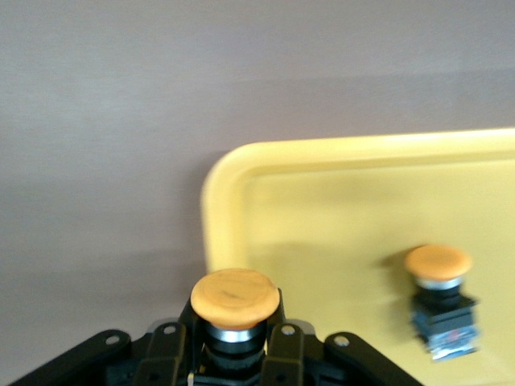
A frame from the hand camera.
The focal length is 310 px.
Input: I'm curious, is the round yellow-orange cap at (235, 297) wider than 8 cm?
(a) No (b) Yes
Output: a
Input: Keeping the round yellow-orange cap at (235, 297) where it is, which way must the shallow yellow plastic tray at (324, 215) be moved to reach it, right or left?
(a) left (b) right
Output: a
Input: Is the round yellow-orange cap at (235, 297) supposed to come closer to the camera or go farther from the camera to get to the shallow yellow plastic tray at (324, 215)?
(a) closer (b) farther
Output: b
